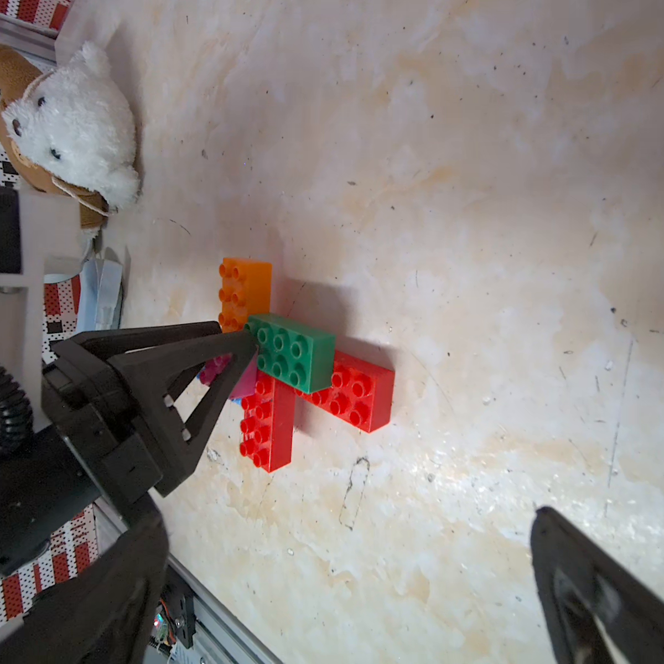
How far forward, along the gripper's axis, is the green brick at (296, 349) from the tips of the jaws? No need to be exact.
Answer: 5 inches
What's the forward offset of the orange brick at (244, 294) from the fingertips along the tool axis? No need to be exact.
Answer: 7 inches
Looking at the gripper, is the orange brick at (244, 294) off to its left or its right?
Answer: Left
